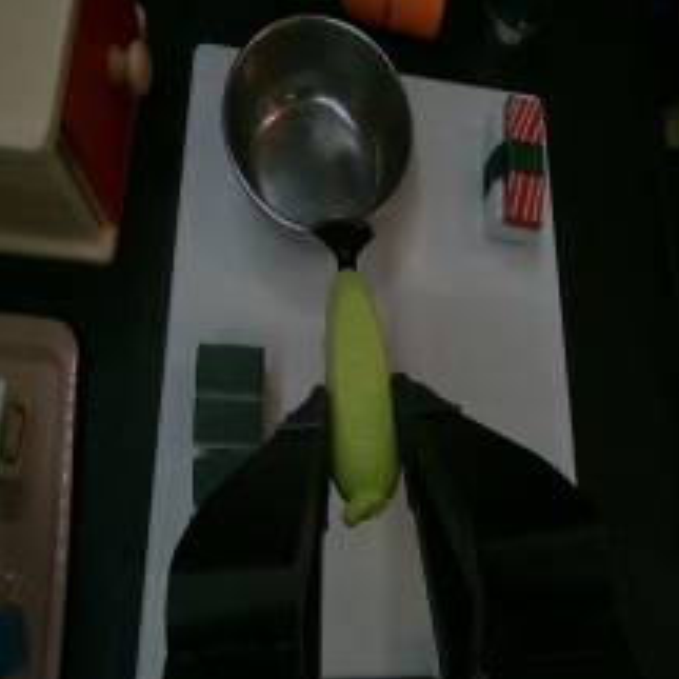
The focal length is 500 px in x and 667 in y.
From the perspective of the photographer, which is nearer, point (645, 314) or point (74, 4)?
point (74, 4)

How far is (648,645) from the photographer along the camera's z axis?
0.321 meters

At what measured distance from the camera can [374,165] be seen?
345 mm

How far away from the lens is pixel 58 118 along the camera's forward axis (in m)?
0.236

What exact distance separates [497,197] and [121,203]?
0.254m

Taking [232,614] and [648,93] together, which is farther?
[648,93]

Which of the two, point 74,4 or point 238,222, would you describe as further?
point 238,222

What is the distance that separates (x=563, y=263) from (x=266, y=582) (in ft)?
1.156

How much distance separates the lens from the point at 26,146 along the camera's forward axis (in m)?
0.229

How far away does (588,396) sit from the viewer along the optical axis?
34.9 centimetres

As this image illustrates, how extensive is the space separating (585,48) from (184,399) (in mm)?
384

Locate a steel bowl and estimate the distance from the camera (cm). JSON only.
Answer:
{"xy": [314, 115], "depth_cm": 35.1}

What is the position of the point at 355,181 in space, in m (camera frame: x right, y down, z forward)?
(0.011, -0.083, 0.347)

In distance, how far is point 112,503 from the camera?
293mm

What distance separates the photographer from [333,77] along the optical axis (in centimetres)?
34.4

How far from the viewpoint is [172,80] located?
1.144 ft

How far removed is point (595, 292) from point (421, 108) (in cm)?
16.7

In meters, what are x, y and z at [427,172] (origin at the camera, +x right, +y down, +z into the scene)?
(0.065, -0.093, 0.362)
